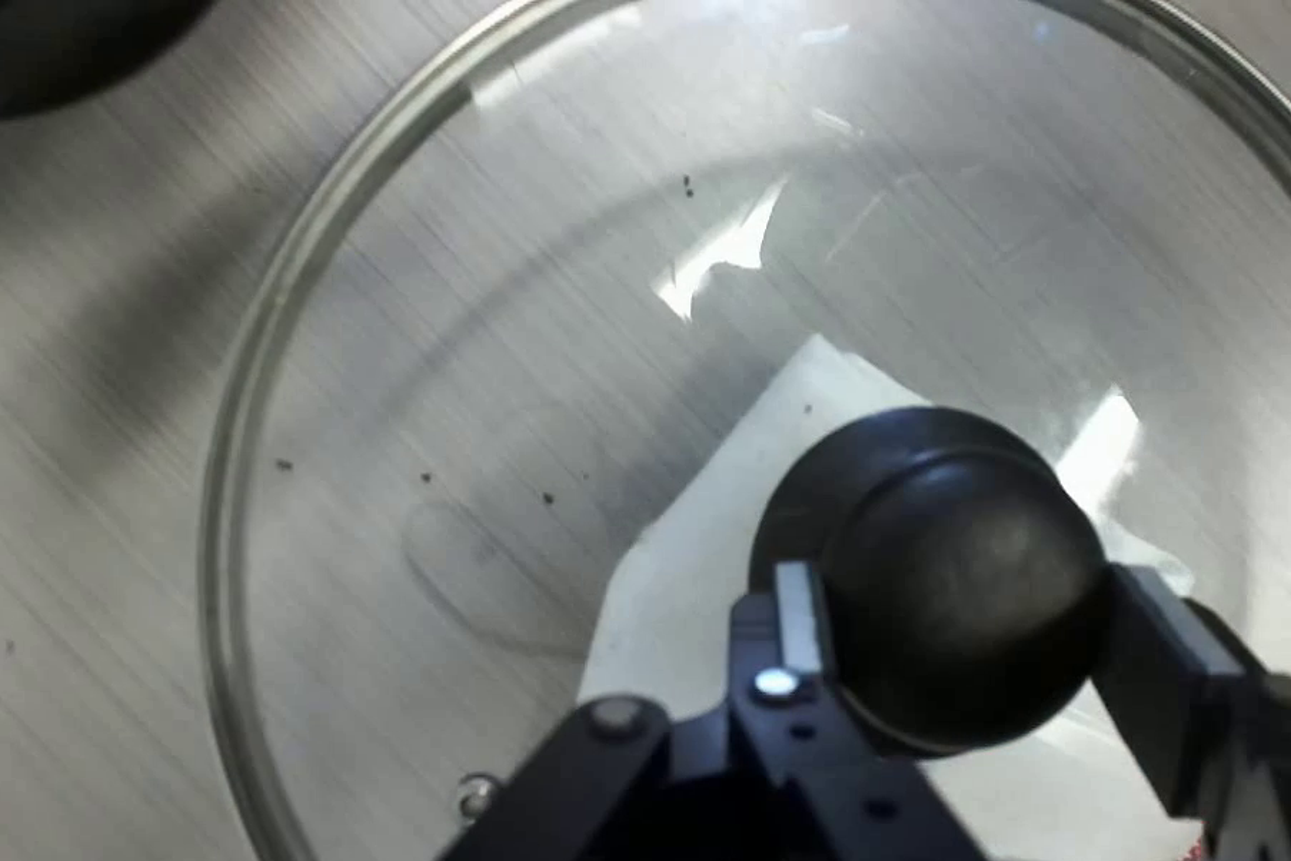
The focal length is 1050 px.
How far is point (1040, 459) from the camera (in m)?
0.17
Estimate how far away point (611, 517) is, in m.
0.26
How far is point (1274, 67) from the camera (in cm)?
26.4
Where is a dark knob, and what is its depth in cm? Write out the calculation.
Pixel: (934, 519)
Endpoints: (830, 435), (1052, 714)
Apparent size = √((1052 - 830)² + (714 - 435)²) = 357 px
Physical size ≈ 5.7 cm
Depth = focal length × physical size / apparent size = 1050 × 5.7 / 357 = 16.8 cm
